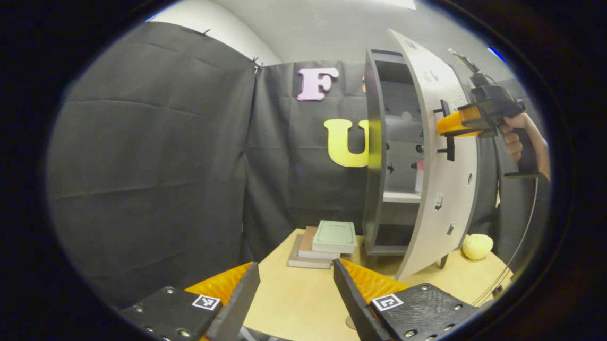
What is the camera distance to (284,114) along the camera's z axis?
109.1 cm

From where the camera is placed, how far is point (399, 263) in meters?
0.552

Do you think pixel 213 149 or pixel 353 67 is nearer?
pixel 213 149

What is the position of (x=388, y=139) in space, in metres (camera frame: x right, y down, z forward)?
(0.422, -0.181, 0.756)

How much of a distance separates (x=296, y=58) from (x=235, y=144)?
181.8cm

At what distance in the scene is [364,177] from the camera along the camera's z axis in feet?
3.103

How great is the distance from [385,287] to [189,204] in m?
0.877

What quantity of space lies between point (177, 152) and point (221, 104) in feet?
1.444

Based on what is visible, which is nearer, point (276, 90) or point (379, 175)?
point (379, 175)

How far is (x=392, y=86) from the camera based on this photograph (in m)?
0.739

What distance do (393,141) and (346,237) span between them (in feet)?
1.839

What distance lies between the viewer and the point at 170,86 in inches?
21.03

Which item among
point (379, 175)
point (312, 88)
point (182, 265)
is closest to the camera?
point (379, 175)

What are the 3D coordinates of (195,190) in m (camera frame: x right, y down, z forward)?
(-0.548, 0.107, 0.727)

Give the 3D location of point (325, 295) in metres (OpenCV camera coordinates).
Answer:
(0.078, 0.459, 0.404)

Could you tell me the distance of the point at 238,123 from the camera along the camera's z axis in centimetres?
101.7

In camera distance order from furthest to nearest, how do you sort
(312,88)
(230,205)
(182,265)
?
(312,88)
(230,205)
(182,265)

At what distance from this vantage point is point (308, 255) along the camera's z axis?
61.4cm

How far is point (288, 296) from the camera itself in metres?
0.396

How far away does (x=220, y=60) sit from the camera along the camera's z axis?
2.609 ft

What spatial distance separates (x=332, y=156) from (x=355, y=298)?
3.104ft

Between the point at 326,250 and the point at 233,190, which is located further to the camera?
the point at 233,190

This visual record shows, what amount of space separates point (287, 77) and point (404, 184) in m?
1.157
